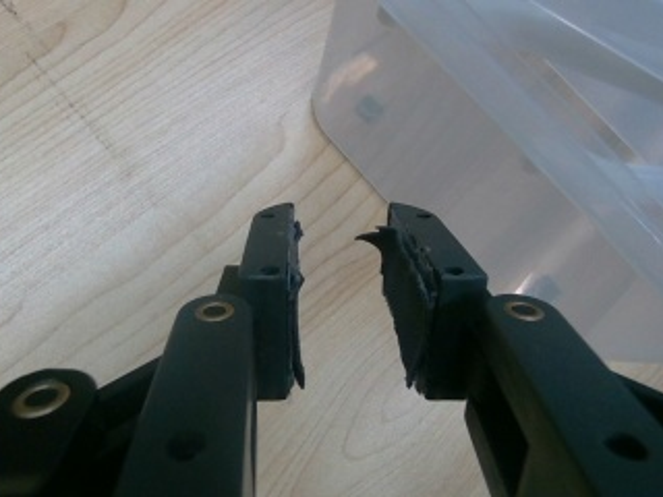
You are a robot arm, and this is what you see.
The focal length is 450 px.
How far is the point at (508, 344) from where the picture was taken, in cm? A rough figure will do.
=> 7 cm
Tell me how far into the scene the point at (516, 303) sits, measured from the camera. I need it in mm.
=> 79 mm
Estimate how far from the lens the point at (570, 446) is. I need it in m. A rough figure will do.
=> 0.05 m
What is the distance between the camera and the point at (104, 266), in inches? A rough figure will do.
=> 7 in
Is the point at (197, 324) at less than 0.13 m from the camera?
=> yes
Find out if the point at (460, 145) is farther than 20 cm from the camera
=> no
